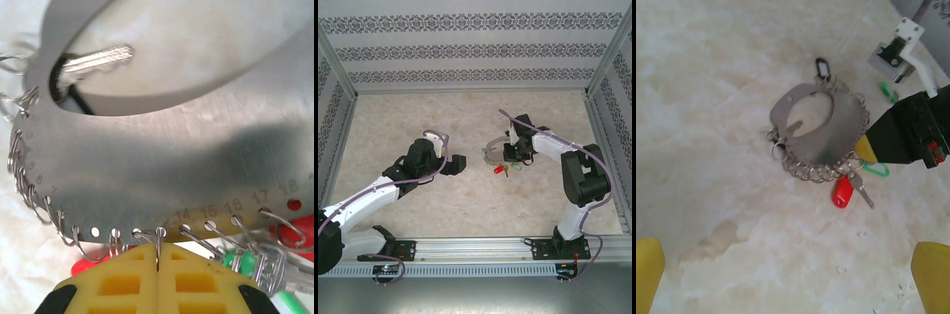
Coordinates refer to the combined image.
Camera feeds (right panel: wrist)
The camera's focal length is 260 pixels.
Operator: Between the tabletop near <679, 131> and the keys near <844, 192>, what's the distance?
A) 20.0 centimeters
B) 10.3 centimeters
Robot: A) 20.0 centimeters
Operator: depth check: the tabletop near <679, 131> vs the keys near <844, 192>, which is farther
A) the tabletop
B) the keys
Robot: B) the keys
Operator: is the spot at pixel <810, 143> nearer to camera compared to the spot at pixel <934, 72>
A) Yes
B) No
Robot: A) Yes
